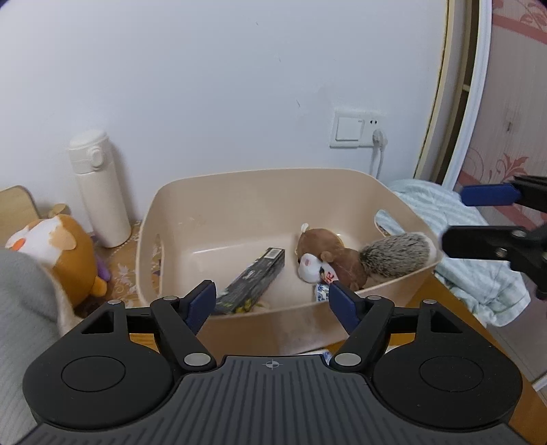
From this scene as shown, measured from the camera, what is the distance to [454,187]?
646mm

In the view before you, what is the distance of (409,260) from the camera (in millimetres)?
237

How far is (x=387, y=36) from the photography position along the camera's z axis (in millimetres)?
412

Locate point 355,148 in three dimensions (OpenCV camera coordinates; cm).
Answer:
(19.1, -18.3, 56.4)

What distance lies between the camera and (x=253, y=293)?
10.19 inches

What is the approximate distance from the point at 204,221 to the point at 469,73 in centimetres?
86.8

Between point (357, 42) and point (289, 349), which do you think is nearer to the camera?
point (289, 349)

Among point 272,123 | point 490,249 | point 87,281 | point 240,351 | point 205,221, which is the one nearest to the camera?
point 490,249

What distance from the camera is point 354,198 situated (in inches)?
14.70

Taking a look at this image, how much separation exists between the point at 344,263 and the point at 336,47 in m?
0.401

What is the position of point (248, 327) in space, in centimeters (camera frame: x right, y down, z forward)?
(-1.8, 7.1, 17.0)

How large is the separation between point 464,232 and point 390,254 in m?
0.143

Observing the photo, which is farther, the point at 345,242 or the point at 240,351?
the point at 345,242

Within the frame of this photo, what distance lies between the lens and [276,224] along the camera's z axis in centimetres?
38.2

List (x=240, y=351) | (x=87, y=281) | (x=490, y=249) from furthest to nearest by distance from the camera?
(x=87, y=281)
(x=240, y=351)
(x=490, y=249)

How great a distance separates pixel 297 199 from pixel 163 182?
23.1cm

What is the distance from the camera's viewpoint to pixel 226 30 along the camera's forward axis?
0.989 feet

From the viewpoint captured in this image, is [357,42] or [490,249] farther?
[357,42]

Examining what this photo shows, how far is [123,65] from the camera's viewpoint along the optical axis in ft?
0.870

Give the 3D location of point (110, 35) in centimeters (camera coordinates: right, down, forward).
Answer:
(-23.0, -26.7, 22.6)

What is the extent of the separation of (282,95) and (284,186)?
188 millimetres

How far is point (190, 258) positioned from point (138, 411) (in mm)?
323

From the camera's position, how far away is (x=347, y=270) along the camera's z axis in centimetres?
27.3
